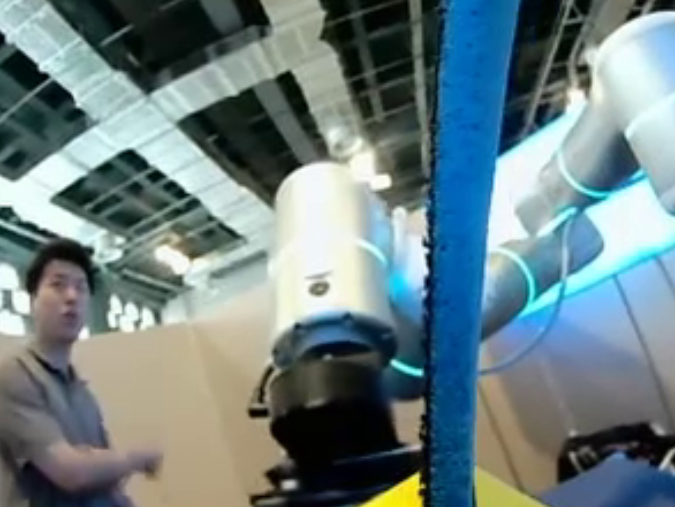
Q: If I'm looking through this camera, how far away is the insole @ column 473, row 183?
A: roughly 5.4 cm
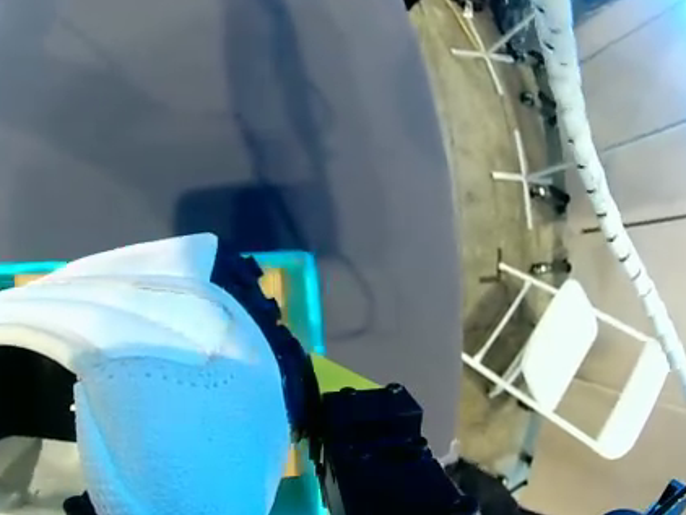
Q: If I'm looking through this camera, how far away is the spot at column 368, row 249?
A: roughly 42.1 cm
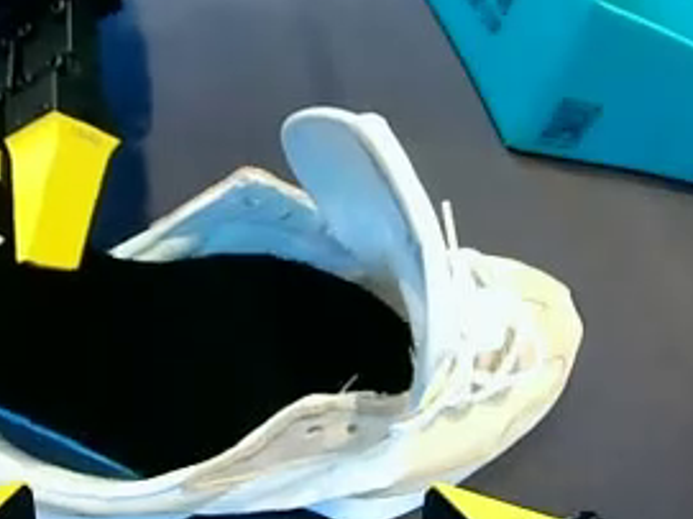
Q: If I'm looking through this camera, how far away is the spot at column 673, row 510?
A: roughly 26.8 cm
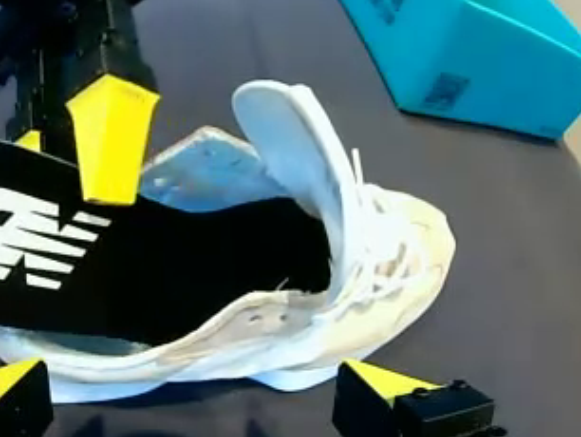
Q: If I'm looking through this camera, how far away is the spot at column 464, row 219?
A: roughly 34.4 cm
